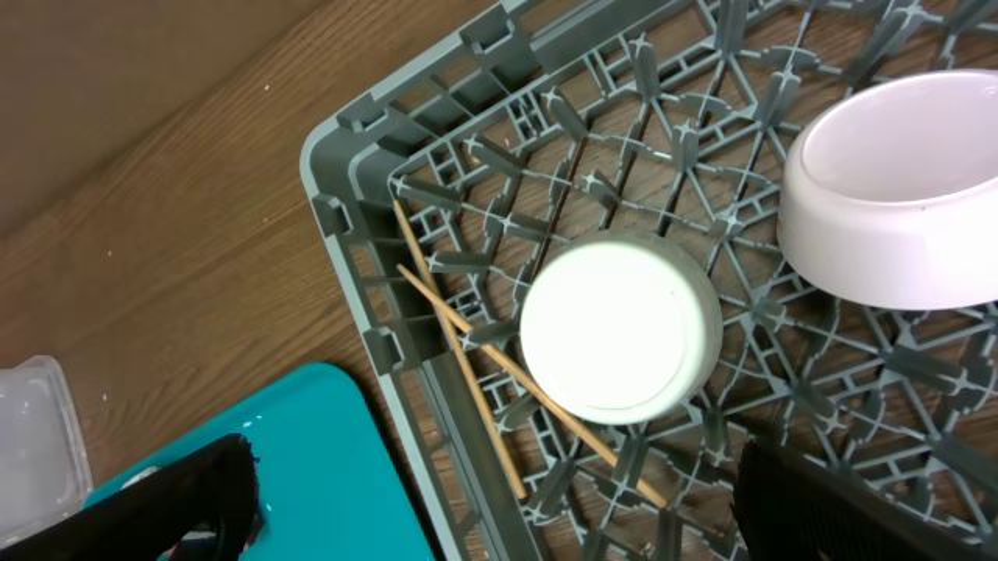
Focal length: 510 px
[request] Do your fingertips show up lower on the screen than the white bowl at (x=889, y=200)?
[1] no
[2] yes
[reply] 2
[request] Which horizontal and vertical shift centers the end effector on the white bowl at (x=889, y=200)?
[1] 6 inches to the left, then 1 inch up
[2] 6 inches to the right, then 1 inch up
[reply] 2
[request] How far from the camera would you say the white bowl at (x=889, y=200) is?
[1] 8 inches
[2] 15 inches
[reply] 1
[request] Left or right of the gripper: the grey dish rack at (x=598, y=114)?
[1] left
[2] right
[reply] 2
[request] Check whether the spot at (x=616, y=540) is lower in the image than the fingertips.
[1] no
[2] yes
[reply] 2
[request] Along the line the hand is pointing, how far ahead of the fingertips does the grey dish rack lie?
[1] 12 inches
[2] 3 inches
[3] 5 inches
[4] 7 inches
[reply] 1
